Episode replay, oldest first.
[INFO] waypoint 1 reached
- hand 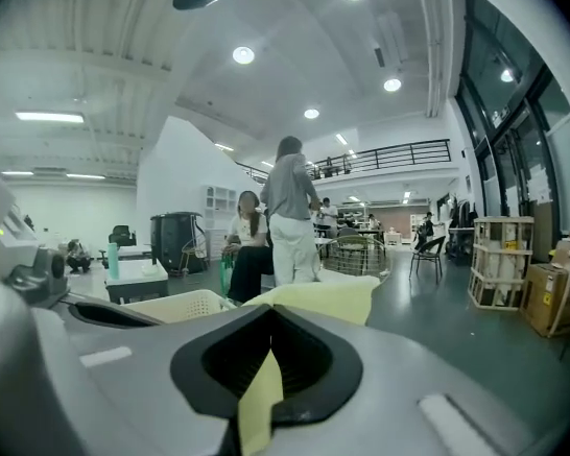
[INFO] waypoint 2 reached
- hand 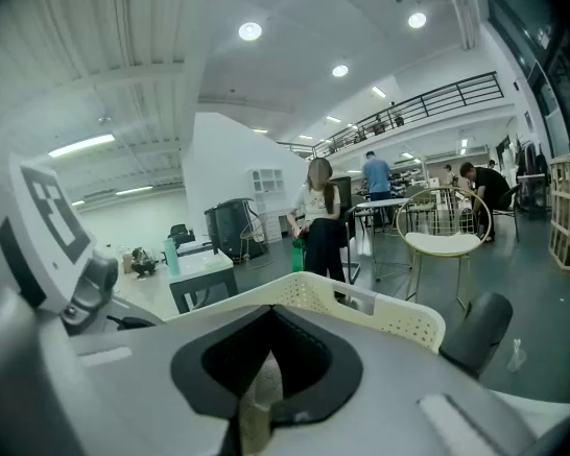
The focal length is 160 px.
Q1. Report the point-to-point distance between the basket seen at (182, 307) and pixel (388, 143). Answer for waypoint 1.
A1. 6.83 m

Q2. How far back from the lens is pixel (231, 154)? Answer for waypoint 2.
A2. 3.62 m

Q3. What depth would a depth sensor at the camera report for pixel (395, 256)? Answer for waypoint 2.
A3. 1.67 m

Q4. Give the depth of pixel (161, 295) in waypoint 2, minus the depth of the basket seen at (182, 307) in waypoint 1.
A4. 1.64 m

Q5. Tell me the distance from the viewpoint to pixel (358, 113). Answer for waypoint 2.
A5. 5.46 m

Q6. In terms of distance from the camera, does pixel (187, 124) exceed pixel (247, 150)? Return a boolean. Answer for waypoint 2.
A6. false

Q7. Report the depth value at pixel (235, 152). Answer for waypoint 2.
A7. 3.68 m

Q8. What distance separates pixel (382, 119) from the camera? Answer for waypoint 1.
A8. 4.78 m

